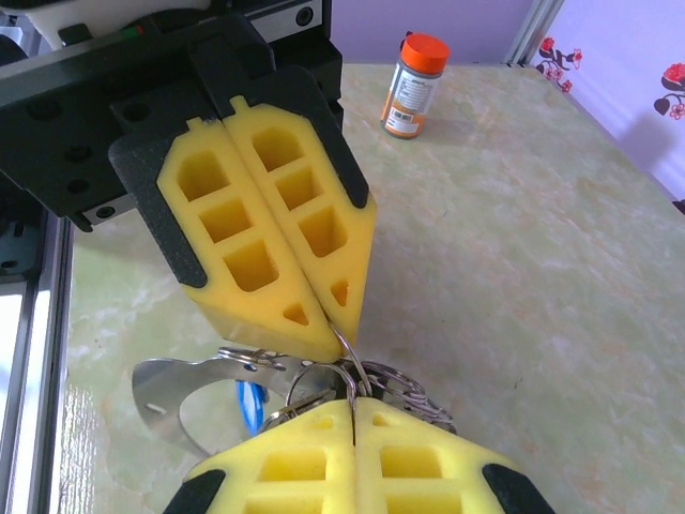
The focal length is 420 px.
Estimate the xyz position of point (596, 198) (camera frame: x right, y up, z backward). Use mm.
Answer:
(321, 75, -528)

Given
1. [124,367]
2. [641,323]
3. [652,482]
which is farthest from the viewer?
[641,323]

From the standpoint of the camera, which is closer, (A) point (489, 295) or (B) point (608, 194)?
(A) point (489, 295)

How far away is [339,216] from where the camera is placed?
0.333 feet

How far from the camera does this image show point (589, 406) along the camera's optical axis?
0.346 metres

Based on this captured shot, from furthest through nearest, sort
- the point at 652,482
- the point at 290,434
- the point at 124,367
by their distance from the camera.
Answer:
1. the point at 652,482
2. the point at 124,367
3. the point at 290,434

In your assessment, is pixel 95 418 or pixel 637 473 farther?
pixel 637 473

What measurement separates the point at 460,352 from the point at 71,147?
1.049 ft

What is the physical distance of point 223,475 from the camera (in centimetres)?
6.2

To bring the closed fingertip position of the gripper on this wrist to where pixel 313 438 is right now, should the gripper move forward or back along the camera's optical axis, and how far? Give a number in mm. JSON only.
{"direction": "back", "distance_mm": 20}

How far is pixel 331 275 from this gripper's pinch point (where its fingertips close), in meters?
0.033

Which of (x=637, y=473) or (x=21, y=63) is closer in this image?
(x=21, y=63)

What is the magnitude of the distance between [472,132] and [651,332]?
319mm

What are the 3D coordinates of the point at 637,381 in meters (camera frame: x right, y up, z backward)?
(0.262, -0.111, -0.370)

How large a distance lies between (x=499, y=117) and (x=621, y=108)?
0.668ft

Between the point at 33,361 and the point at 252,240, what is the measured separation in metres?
0.285

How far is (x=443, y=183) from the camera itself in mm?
488

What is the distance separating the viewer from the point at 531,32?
0.748 metres

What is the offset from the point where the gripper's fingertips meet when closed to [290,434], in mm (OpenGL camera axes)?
(-12, 4, 18)

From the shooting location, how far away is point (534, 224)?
0.474 metres

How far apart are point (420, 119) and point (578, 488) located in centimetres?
40.2

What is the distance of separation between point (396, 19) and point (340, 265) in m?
0.704

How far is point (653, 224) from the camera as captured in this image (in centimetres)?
51.9

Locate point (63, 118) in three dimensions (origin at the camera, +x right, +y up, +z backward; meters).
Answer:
(-0.066, 0.033, -0.097)

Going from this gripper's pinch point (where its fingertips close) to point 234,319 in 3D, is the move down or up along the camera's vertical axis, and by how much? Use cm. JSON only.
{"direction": "up", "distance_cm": 2.2}

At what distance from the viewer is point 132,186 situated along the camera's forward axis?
91 mm

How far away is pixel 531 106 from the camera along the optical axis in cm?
64.6
